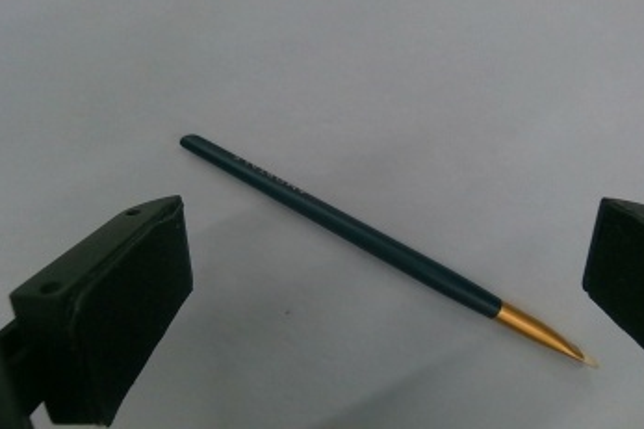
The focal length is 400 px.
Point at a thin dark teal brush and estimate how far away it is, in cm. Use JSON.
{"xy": [360, 233], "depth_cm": 12.4}
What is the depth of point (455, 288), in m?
0.128
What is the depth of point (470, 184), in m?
0.134
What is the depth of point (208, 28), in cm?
12.1
